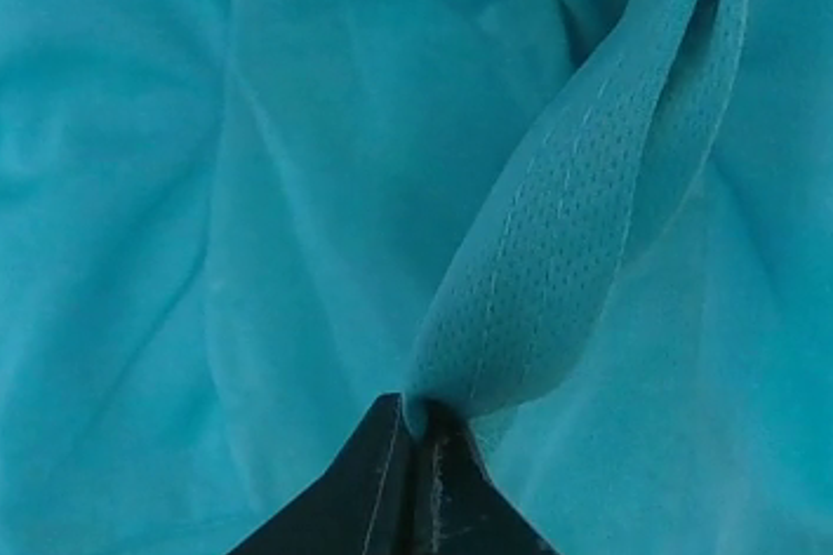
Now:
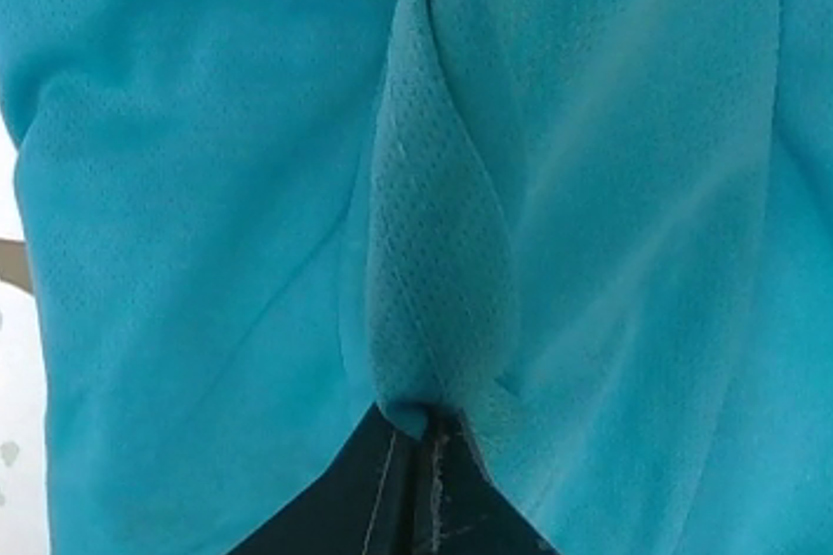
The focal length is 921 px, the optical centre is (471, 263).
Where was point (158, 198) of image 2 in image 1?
[28, 250]
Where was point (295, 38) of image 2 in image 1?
[138, 109]
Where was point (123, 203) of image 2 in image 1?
out of view
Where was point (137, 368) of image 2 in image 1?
[22, 399]
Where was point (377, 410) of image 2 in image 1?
on the gripper
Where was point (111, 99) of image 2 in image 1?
out of view
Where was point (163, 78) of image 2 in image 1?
[24, 145]
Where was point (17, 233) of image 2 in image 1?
out of view
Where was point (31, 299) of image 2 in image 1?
out of view
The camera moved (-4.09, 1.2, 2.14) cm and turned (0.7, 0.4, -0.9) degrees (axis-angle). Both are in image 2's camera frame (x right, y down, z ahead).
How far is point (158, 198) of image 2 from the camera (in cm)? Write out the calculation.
Same point in image 1: (28, 250)
Lens distortion: small
With the camera's turn undone = (28, 250) rotated by (-0.7, -0.4, 0.9) degrees = (20, 254)
Shift in x = 20 - 158 = -138 px
Pixels from centre = 20 - 471 = -451 px
Depth = (focal length · move right - pixels from centre · move ahead) / shift = (921 · (-4.09) - (-451) · 2.14) / (-138) = (-3766.89 - (-965.14)) / (-138) = -2801.75 / (-138) = 20.3 cm
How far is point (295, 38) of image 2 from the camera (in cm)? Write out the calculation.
Same point in image 1: (138, 109)
Lens distortion: small
With the camera's turn undone = (138, 109) rotated by (-0.7, -0.4, 0.9) degrees = (134, 115)
Shift in x = 134 - 295 = -161 px
Pixels from centre = 134 - 471 = -337 px
Depth = (focal length · move right - pixels from centre · move ahead) / shift = (921 · (-4.09) - (-337) · 2.14) / (-161) = (-3766.89 - (-721.18)) / (-161) = -3045.71 / (-161) = 18.9 cm
